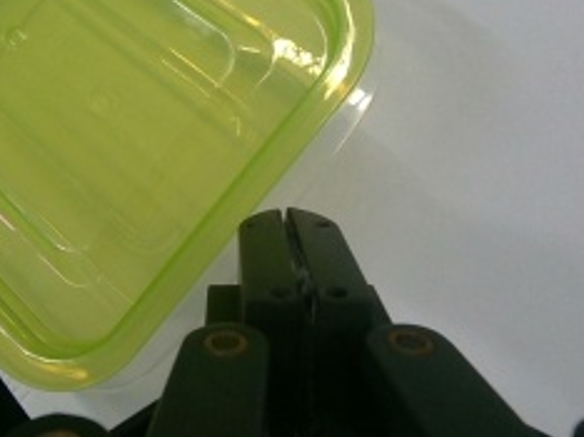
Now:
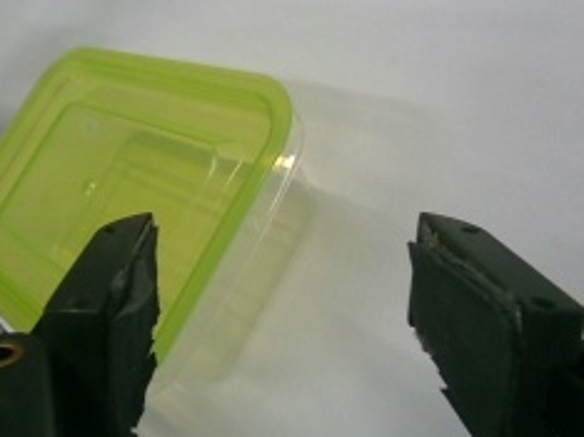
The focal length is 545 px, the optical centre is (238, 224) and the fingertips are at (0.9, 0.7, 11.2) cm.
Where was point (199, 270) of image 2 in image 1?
[209, 223]
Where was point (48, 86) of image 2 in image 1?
out of view
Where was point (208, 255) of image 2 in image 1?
[225, 205]
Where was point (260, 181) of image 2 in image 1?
[320, 119]
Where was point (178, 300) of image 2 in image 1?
[171, 262]
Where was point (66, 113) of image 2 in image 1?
out of view
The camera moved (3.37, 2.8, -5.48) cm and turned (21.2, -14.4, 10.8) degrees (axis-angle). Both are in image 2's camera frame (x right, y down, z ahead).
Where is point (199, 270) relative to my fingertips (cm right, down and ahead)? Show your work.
In image 1: (209, 223)
Lens distortion: small
With the camera's turn undone = (209, 223) rotated by (-21.2, 14.4, -10.8) degrees = (372, 428)
Shift in x = 372 - 199 = 173 px
Pixels from centre = 372 - 238 = 134 px
Depth = (focal length * move right - pixels from centre * move ahead) / shift = (545 * 3.37 - 134 * (-5.48)) / 173 = (1836.65 - (-734.32)) / 173 = 2570.97 / 173 = 14.9 cm
Right of the camera = (x - centre x) * depth / focal length = (199 - 238) * 14.9 / 545 = -1.1 cm
Down from the camera = (y - centre y) * depth / focal length = (270 - 224) * 14.9 / 545 = 1.3 cm
From the fingertips = (right, down, depth) - fingertips = (-1.1, 1.3, 14.9) - (0.9, 0.7, 11.2) = (-2.0, 0.6, 3.7) cm
Between the fingers? no
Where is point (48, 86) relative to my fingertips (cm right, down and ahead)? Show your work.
In image 1: out of view, so can't triangulate
Estimated depth ~ 24.4 cm
Right of the camera = (x - centre x) * depth / focal length = (48 - 238) * 24.4 / 545 = -8.5 cm
Down from the camera = (y - centre y) * depth / focal length = (86 - 224) * 24.4 / 545 = -6.2 cm
From the fingertips = (right, down, depth) - fingertips = (-8.5, -6.2, 24.4) - (0.9, 0.7, 11.2) = (-9.4, -6.9, 13.2) cm
Between the fingers? no
